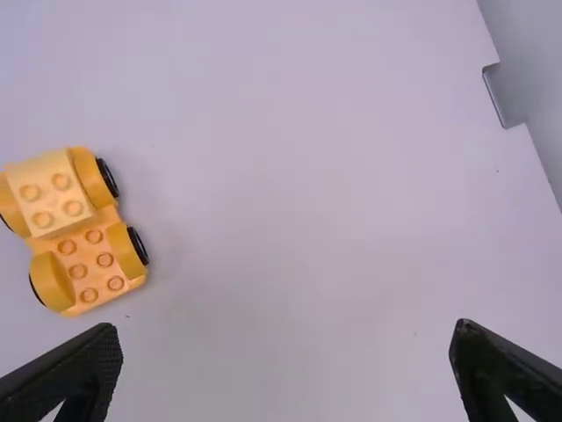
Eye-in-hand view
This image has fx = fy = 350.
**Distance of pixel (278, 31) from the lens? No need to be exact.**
11 inches from the camera.

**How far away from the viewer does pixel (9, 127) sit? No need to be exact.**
The camera is 9 inches from pixel (9, 127).

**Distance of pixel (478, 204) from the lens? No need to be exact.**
I'd say 12 inches.

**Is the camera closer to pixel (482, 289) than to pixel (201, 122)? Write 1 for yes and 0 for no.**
0

